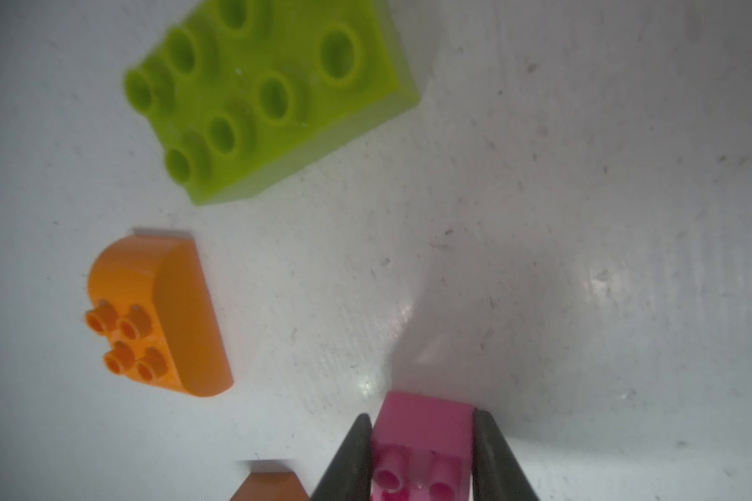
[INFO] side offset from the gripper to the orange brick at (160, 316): Left by 0.088 metres.
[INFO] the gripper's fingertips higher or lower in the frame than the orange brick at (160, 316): Lower.
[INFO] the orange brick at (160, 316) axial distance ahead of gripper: 0.014 metres.
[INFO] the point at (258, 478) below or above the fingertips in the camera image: Below.
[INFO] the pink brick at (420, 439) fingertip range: 0.015 metres.
